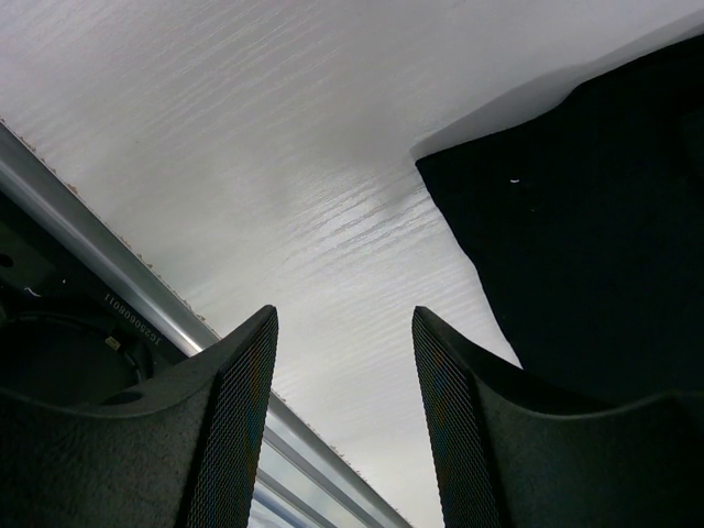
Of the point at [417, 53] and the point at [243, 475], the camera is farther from the point at [417, 53].
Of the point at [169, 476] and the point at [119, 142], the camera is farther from the point at [119, 142].
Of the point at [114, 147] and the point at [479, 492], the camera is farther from the point at [114, 147].
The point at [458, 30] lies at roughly thirteen centimetres from the camera.
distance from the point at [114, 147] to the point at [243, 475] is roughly twelve centimetres
